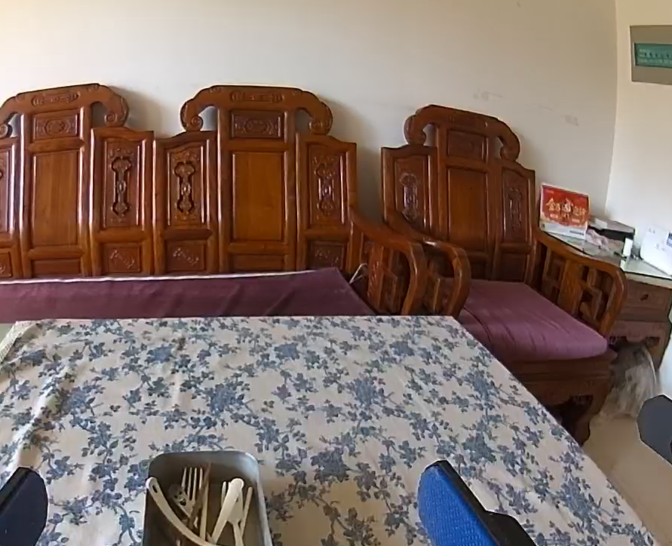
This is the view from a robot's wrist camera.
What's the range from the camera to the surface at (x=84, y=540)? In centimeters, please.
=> 37.4 cm from the camera.
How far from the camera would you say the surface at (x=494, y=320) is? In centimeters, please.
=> It's about 133.9 cm away.
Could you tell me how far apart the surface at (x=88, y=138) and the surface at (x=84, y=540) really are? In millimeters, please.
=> Around 1391 mm.
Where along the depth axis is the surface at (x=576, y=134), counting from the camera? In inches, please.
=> Depth: 75.3 in.
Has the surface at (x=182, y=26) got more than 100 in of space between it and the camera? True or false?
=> false
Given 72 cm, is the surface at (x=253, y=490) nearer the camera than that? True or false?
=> true
